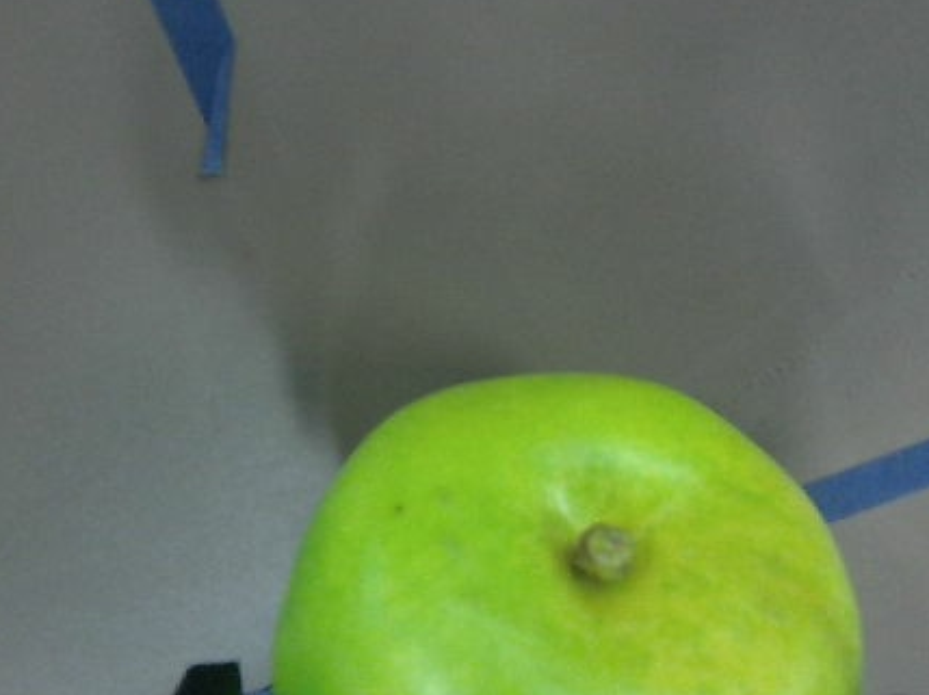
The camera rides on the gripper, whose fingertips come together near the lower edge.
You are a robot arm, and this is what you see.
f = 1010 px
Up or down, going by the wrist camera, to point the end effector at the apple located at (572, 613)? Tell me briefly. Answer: Nudge it up.
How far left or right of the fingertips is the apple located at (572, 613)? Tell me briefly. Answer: Roughly 0.1 inches right.
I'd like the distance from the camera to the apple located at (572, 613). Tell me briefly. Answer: Somewhere near 5.3 inches.
